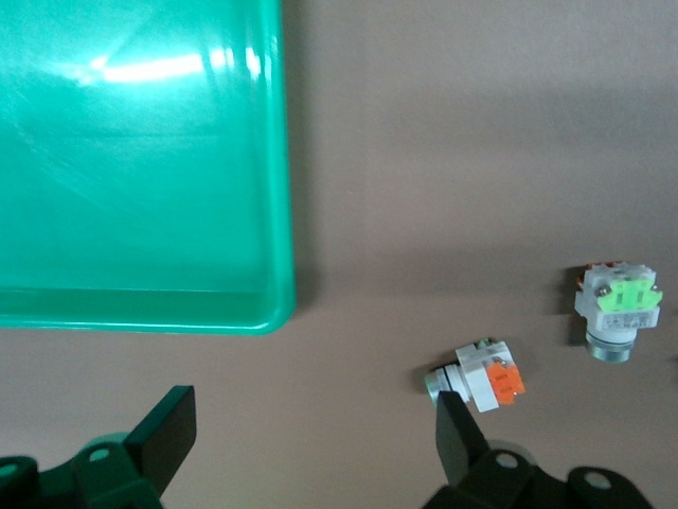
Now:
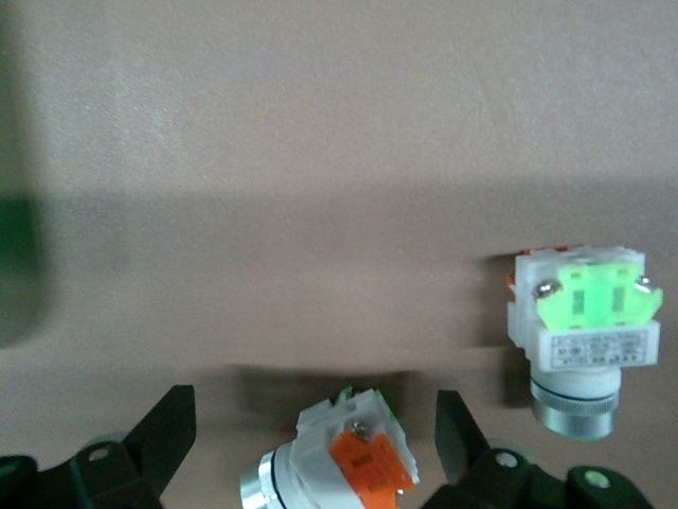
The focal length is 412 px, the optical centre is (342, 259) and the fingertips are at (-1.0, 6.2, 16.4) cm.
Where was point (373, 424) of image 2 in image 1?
[508, 360]
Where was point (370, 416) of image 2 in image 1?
[506, 356]
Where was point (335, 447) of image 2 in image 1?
[489, 370]
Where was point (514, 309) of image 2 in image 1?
[581, 296]
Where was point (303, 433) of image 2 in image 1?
[464, 361]
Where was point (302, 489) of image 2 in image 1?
[465, 388]
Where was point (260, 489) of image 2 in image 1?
[439, 386]
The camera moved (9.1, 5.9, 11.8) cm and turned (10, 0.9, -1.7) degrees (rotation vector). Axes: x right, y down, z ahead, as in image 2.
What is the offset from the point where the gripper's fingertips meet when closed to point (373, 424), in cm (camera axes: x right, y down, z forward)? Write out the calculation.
Same point in image 1: (508, 360)
Lens distortion: small
Without the rotation = (508, 360) rotated by (-10, -0.9, 1.7) degrees = (506, 445)
Shift in x = 506 − 373 = 133 px
Pixels from centre = 506 − 342 = 164 px
Depth = (focal length × move right − pixels from centre × move ahead) ÷ shift = (412 × 9.1 − 164 × 11.8) ÷ 133 = (3749.2 − 1935.2) ÷ 133 = 1814 ÷ 133 = 13.6 cm
Right of the camera = (x − centre x) × depth ÷ focal length = (373 − 342) × 13.6 ÷ 412 = 1.0 cm
Down from the camera = (y − centre y) × depth ÷ focal length = (424 − 259) × 13.6 ÷ 412 = 5.4 cm
From the fingertips = (right, down, depth) − fingertips = (1.0, 5.4, 13.6) − (-1.0, 6.2, 16.4) = (2.0, -0.8, -2.8) cm
If I closed now, would that point be between the fingertips? maybe
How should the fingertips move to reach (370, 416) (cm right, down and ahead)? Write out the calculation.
Same point in image 1: (506, 356)
Lens distortion: small
Without the rotation = (506, 356) rotated by (-10, -0.9, 1.7) degrees = (504, 440)
Shift in x = 504 − 370 = 134 px
Pixels from centre = 504 − 342 = 162 px
Depth = (focal length × move right − pixels from centre × move ahead) ÷ shift = (412 × 9.1 − 162 × 11.8) ÷ 134 = (3749.2 − 1911.6) ÷ 134 = 1837.6 ÷ 134 = 13.7 cm
Right of the camera = (x − centre x) × depth ÷ focal length = (370 − 342) × 13.7 ÷ 412 = 0.9 cm
Down from the camera = (y − centre y) × depth ÷ focal length = (416 − 259) × 13.7 ÷ 412 = 5.2 cm
From the fingertips = (right, down, depth) − fingertips = (0.9, 5.2, 13.7) − (-1.0, 6.2, 16.4) = (1.9, -1.0, -2.7) cm
If I closed now, would that point be between the fingertips? maybe
